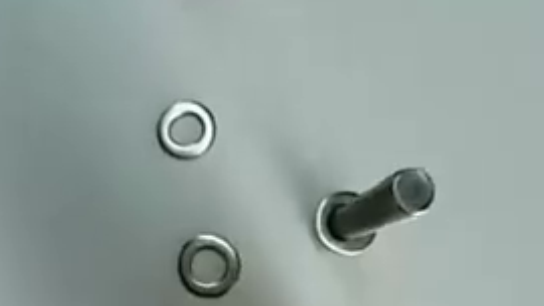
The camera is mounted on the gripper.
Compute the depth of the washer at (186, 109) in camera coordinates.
Maybe 13.7 centimeters.
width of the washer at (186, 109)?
Somewhere near 1.9 centimeters.
